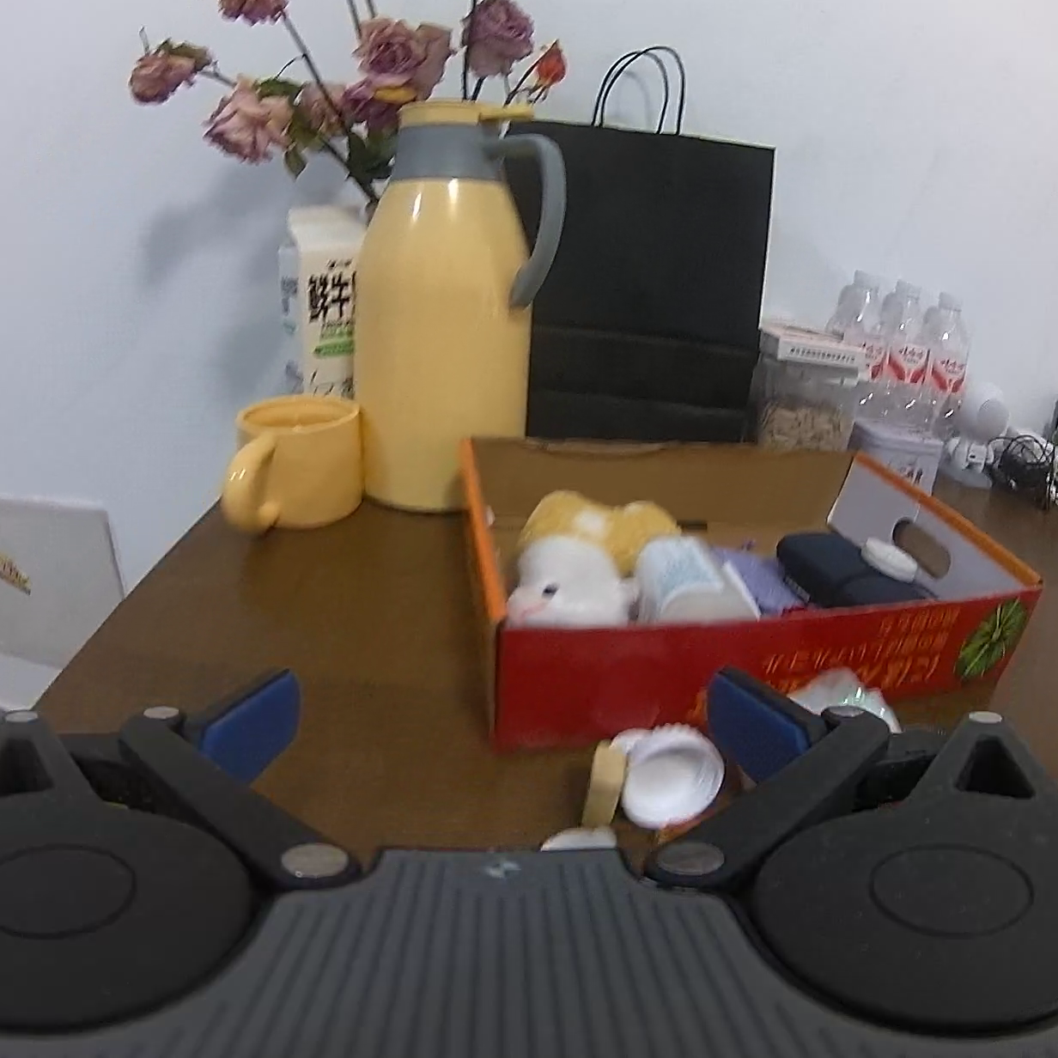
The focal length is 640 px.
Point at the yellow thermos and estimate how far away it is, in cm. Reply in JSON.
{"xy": [449, 329], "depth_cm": 43.9}
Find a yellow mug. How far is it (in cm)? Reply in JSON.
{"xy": [299, 462], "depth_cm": 43.7}
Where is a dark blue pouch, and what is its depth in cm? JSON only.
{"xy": [844, 569], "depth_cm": 35.0}
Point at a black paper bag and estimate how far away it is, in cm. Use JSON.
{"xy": [647, 286], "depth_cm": 55.9}
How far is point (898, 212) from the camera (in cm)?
59.4
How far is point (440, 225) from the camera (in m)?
0.416
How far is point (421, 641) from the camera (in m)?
0.346
